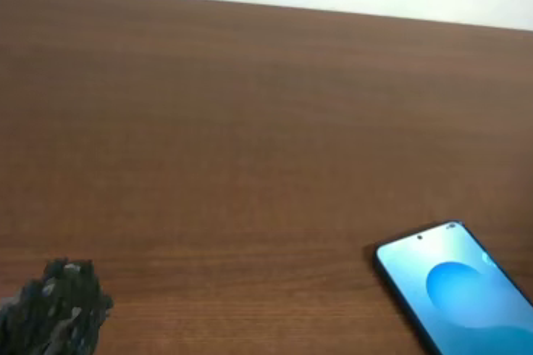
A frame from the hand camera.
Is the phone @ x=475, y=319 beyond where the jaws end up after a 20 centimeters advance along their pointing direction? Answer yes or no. no
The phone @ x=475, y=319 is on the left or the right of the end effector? Right, that's it.
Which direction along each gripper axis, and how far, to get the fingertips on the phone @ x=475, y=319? It's 8.8 centimeters to the right, 15.6 centimeters down and 12.5 centimeters forward.
